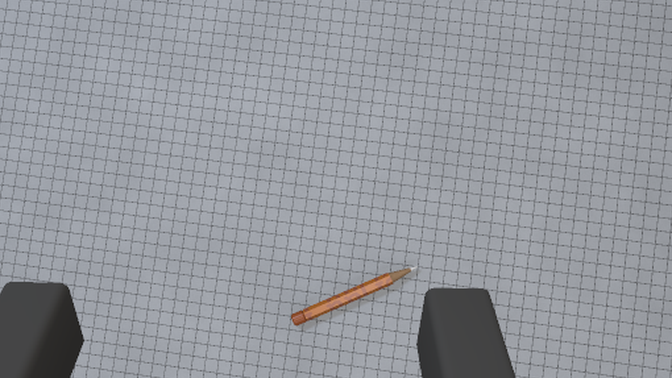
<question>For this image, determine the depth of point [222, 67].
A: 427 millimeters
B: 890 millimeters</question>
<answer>A: 427 millimeters</answer>
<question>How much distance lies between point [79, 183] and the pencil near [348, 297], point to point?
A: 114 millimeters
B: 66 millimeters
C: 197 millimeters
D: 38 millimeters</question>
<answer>C: 197 millimeters</answer>
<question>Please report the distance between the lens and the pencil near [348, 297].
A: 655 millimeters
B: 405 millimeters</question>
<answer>B: 405 millimeters</answer>
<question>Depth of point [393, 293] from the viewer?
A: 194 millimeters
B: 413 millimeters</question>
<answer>B: 413 millimeters</answer>
